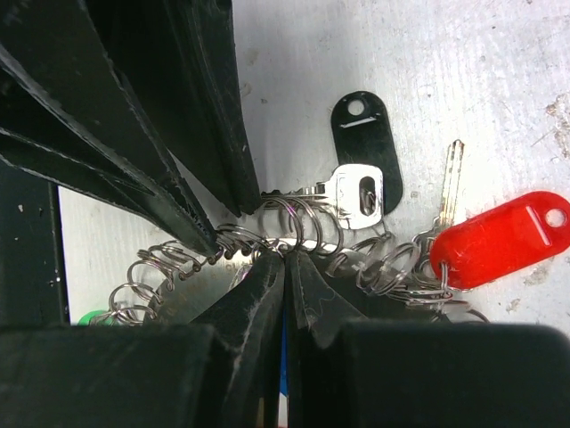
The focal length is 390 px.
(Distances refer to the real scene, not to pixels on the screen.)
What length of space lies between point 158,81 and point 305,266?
0.07m

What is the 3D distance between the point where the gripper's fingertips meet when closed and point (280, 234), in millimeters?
13

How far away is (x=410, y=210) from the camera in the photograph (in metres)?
0.14

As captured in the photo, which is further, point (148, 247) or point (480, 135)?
point (148, 247)

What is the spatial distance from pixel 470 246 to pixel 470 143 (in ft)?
0.12

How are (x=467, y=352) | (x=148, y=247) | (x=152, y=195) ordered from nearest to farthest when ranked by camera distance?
(x=467, y=352), (x=152, y=195), (x=148, y=247)

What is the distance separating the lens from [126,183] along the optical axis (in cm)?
12.7

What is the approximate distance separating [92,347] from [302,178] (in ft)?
0.42

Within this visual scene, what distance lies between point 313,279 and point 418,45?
0.10 metres

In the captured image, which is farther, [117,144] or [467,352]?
[117,144]

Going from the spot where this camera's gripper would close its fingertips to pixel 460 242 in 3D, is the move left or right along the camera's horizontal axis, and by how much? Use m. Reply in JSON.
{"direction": "right", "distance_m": 0.061}

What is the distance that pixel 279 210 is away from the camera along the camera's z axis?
15.9cm

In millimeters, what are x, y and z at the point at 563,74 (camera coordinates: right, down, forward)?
(94, -47, 127)

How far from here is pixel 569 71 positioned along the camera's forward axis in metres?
0.13

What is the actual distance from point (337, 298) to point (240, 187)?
61mm

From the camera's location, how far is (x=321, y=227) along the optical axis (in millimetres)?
153

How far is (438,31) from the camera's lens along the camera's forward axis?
141mm

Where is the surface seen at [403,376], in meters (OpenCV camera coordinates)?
(0.010, 0.013, 0.031)

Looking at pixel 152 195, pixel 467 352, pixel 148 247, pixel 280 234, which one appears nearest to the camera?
pixel 467 352

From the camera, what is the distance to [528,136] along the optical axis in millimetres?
131

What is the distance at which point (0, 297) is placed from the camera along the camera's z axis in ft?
0.70

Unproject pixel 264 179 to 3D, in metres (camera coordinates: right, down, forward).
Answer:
(-0.008, -0.014, 0.163)

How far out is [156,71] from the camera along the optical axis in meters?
0.12

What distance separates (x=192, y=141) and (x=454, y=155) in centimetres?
9.4

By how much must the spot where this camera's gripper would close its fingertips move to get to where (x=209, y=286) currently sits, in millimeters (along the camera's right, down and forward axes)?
(-32, 14, 20)

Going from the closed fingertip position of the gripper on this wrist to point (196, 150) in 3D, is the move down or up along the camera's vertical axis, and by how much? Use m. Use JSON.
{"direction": "up", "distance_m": 0.041}

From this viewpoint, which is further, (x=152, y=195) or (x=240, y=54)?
(x=240, y=54)
